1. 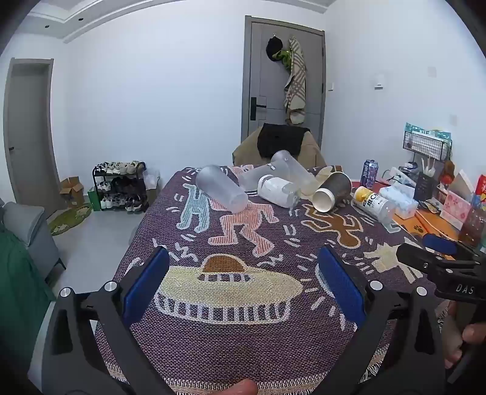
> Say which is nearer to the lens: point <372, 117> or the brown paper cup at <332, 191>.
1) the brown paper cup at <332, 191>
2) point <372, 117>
1)
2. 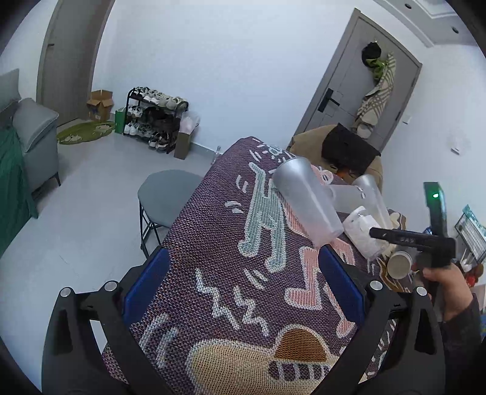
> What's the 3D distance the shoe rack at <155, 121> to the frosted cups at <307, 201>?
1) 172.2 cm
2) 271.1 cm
1)
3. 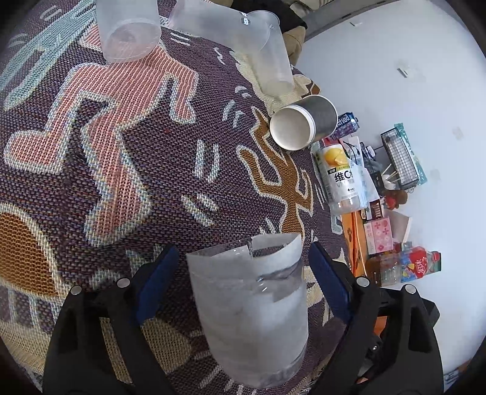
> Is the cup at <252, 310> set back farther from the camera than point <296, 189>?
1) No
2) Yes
1)
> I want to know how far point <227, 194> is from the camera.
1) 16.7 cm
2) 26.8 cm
1)
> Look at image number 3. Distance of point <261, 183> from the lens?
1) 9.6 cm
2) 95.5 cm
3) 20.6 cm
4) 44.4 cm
3)
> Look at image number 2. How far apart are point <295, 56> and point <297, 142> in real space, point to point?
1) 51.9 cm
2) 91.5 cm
2)
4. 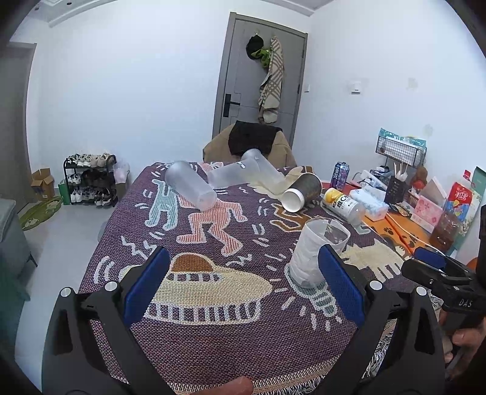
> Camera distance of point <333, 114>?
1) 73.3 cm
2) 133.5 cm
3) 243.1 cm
2)
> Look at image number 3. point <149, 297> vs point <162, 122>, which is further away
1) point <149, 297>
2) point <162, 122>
2)
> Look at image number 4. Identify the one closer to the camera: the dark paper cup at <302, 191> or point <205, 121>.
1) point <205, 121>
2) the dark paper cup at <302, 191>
2)
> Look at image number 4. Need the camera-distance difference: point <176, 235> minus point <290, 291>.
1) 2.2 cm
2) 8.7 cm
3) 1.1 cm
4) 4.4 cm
2)
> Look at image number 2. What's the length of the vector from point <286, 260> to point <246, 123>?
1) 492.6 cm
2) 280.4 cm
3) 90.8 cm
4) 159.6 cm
4)
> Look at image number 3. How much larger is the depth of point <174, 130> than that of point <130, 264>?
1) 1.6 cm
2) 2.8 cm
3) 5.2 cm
3)
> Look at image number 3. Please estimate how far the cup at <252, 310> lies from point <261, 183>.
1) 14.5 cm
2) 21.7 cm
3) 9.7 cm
1)
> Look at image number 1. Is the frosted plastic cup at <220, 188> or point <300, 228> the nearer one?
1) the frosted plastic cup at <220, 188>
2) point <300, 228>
2)
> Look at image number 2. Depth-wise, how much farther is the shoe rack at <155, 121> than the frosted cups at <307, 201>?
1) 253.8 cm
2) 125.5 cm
2)
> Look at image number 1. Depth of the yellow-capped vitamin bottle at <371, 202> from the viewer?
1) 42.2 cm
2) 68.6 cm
1)
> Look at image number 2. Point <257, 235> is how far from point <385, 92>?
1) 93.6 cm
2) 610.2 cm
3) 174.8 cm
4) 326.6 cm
3)
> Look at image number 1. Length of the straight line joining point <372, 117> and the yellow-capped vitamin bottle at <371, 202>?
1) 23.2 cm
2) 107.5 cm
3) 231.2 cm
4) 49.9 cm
2)
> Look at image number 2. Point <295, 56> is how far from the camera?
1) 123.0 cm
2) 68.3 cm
1)
